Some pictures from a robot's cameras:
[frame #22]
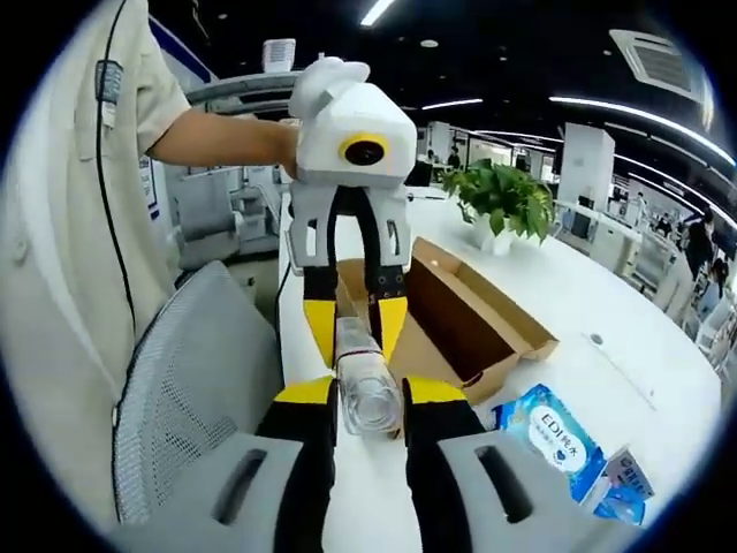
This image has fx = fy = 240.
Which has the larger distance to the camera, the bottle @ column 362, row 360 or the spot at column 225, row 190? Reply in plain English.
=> The spot at column 225, row 190.
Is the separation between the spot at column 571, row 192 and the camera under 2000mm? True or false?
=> False.
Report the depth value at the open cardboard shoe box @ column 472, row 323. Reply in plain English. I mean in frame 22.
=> 310mm or so.
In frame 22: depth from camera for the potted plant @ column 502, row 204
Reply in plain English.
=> About 594mm.
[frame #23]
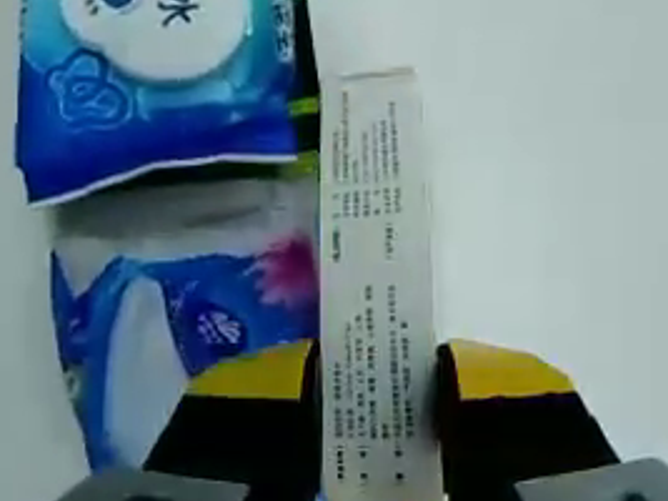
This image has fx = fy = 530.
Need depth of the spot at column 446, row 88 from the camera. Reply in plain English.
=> Roughly 209mm from the viewpoint.
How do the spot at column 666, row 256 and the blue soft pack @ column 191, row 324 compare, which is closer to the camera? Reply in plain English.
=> I'd say the blue soft pack @ column 191, row 324.
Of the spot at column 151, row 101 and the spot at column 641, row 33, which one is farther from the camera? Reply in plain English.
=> Probably the spot at column 641, row 33.
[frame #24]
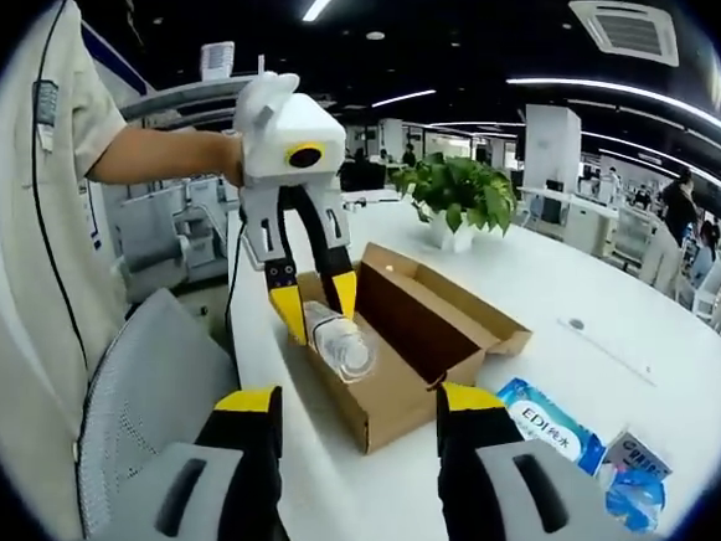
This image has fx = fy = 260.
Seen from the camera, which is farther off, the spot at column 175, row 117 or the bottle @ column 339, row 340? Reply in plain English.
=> the spot at column 175, row 117
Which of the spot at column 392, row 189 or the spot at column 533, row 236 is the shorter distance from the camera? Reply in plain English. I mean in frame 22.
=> I'd say the spot at column 392, row 189.
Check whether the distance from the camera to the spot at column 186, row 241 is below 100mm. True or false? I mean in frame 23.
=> False.
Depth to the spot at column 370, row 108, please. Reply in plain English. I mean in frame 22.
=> 111mm, roughly.
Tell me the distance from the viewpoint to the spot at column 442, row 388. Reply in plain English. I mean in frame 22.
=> It's 88mm away.
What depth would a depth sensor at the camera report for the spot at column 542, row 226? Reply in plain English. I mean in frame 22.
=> Looks like 569mm.
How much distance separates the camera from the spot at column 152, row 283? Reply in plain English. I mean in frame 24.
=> Estimated at 1310mm.
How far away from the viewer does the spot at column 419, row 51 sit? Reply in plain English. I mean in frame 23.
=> Looks like 210mm.
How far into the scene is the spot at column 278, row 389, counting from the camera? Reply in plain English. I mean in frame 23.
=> Somewhere near 98mm.
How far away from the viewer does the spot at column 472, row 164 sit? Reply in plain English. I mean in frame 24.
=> Roughly 622mm.
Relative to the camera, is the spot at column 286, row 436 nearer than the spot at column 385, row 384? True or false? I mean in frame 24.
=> True.
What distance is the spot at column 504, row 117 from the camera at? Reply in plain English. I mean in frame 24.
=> It's 4403mm away.
